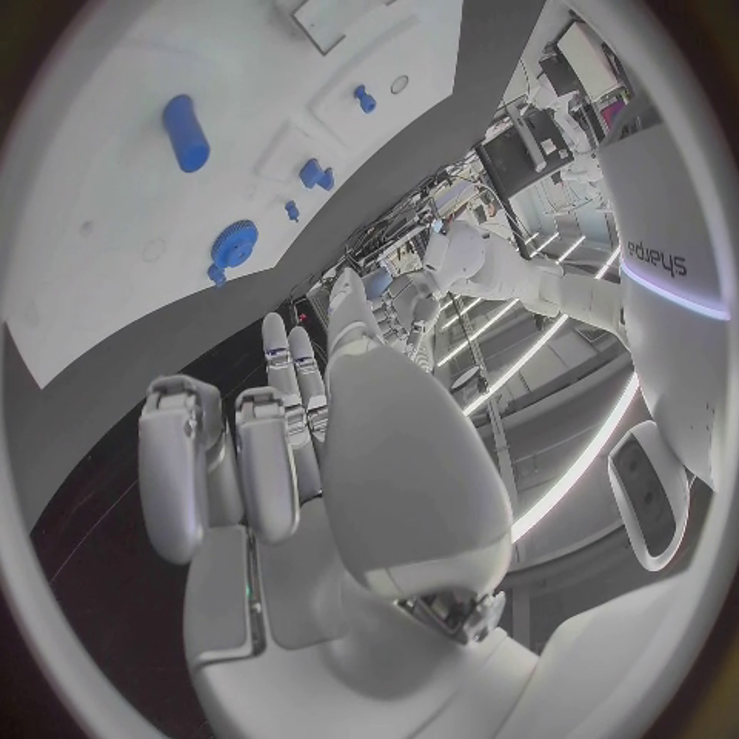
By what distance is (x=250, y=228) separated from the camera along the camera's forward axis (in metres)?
0.204

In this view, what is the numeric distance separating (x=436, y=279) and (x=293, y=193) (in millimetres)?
243

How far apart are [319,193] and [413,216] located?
1.790 feet

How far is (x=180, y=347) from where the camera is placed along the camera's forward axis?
0.328m

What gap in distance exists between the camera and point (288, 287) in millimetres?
636

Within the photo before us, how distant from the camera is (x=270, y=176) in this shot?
16.4cm

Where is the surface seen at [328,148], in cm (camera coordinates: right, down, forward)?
(-3.8, -19.6, 18.0)

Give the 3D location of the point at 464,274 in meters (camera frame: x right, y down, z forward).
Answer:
(0.173, -0.128, 0.317)

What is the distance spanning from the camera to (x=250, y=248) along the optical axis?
22.3cm

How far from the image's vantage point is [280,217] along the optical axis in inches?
9.95

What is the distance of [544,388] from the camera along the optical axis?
2656 mm

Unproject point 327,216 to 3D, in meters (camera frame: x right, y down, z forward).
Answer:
(-0.071, -0.244, 0.370)

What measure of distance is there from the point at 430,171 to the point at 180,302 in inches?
25.42

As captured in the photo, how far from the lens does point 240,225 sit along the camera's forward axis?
192 millimetres

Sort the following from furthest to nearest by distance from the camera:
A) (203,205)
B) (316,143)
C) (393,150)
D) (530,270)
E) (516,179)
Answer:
(516,179) > (530,270) > (393,150) > (316,143) > (203,205)

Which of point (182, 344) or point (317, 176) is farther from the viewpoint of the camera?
point (182, 344)

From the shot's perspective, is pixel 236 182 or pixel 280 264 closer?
pixel 236 182

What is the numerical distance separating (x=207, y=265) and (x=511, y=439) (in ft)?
11.708

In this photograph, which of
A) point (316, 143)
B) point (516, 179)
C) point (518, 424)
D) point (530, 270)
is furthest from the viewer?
point (518, 424)

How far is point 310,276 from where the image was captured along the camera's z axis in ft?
2.410

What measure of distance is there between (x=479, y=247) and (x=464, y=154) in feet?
1.350

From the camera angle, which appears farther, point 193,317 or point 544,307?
point 544,307

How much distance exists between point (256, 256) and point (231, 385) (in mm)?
698
